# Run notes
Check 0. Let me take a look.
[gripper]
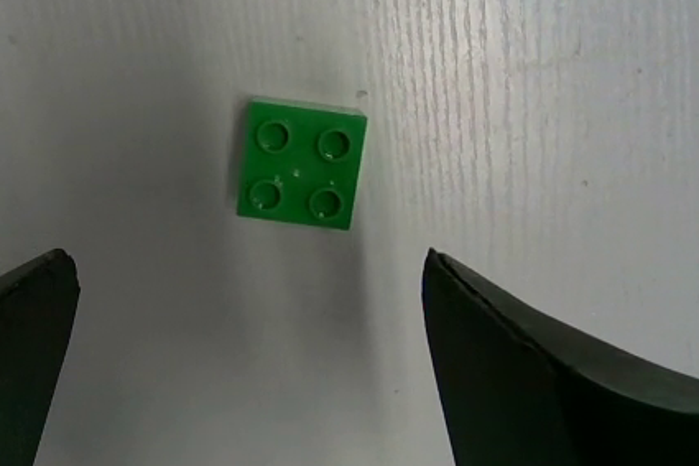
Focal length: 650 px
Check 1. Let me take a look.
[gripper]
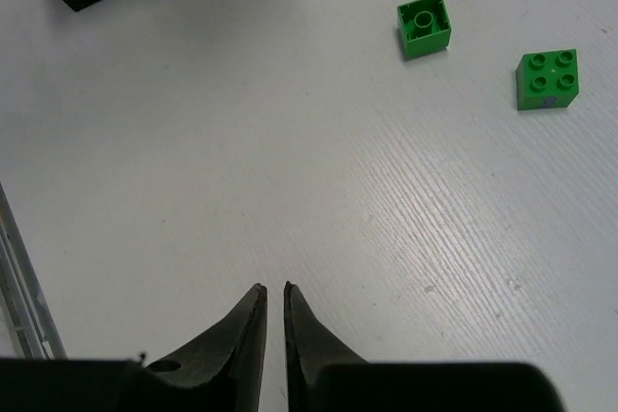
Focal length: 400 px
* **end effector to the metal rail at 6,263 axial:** 15 cm
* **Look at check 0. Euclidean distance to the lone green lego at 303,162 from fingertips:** 4 cm
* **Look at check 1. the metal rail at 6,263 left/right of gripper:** left
